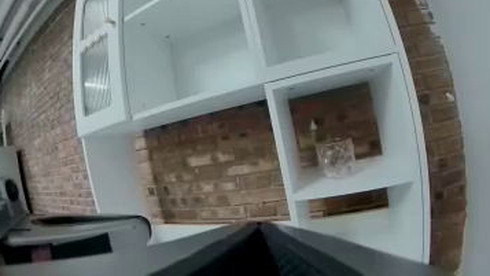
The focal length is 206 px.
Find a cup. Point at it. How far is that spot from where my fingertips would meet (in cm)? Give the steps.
Where the fingertips would meet: pixel (247, 218), depth ≈ 10.7 cm
Cup: pixel (334, 155), depth ≈ 45.3 cm
Ahead = object depth - fingertip depth = 45.3 - 10.7 = 34.6 cm
Right of the fingertips ≈ 17.6 cm
Down from the fingertips ≈ 2.6 cm
Distance = sqrt(ahead^2 + right^2 + down^2) = sqrt(34.6^2 + 17.6^2 + 2.6^2) = 38.9 cm
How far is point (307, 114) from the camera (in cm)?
71.9
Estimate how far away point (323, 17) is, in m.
0.632
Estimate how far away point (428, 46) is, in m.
0.597
